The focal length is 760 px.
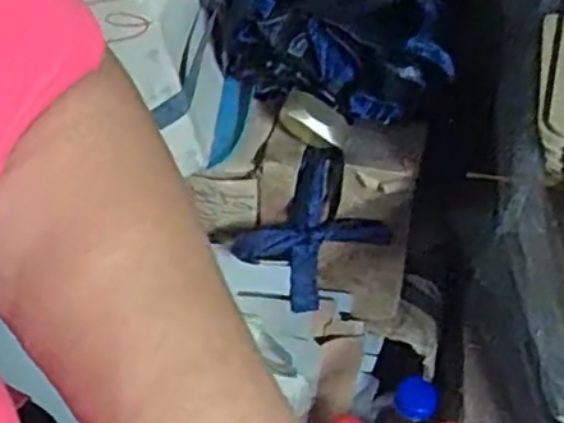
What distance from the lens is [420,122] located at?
0.57 m

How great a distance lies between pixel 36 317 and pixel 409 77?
36.4 cm

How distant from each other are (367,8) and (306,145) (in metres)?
0.10

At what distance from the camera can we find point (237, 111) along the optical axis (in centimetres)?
58.4

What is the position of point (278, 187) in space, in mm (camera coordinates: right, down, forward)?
(-4, -17, 542)

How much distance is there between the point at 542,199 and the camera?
16.84 inches

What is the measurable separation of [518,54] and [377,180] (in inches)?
4.79

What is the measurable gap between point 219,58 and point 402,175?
0.553 feet

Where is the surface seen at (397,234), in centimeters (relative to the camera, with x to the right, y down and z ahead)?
(8.1, 1.6, 56.0)

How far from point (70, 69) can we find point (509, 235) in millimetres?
268

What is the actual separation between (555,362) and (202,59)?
335 millimetres

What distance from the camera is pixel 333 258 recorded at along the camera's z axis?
1.935 ft

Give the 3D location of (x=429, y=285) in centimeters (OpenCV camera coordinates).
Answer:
(11.9, 6.1, 64.7)

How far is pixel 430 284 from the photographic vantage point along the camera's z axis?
647 millimetres

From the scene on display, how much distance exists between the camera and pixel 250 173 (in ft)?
1.78

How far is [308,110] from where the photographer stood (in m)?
0.54

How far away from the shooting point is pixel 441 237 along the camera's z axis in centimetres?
63.8

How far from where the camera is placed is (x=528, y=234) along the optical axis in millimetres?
417
